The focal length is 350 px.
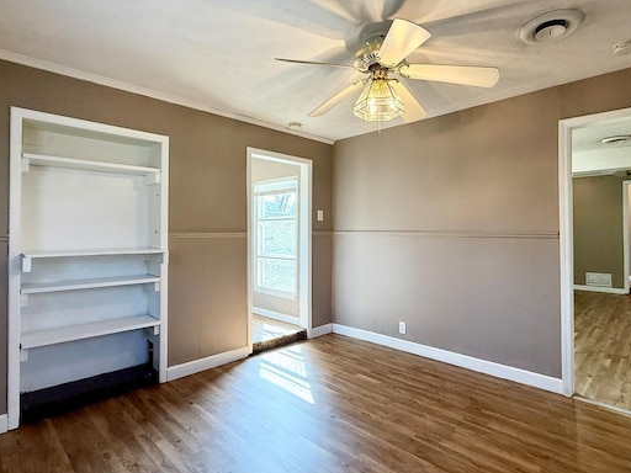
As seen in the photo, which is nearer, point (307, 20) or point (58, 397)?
point (307, 20)

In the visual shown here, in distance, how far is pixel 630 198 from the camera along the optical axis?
843 cm

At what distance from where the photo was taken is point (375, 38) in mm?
1959

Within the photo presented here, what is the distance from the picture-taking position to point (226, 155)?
358 centimetres

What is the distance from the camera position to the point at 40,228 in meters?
2.77

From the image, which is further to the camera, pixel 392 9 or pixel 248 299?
pixel 248 299

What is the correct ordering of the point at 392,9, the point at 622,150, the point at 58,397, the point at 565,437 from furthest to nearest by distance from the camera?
1. the point at 622,150
2. the point at 58,397
3. the point at 565,437
4. the point at 392,9

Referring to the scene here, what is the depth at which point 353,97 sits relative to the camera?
308 cm

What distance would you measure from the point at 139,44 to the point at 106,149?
1.13 metres

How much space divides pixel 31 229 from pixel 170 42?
176cm

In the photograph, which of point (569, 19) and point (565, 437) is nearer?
point (569, 19)

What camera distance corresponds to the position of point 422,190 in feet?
12.1

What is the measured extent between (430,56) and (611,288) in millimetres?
7194

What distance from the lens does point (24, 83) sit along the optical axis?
2486mm

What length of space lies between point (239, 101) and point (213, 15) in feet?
4.32

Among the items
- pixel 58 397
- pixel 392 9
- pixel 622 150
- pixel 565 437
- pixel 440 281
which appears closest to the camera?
pixel 392 9

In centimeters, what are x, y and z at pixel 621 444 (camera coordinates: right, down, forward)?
(188, 127, 213)

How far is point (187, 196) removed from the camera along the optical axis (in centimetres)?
332

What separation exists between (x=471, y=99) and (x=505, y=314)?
196 cm

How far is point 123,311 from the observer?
319 cm

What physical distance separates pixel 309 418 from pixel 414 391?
933mm

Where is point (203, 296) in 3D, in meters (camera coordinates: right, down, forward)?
(-1.06, 0.56, 3.45)

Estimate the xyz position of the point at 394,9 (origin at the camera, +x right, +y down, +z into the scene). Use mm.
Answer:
(418, -1189, 1793)
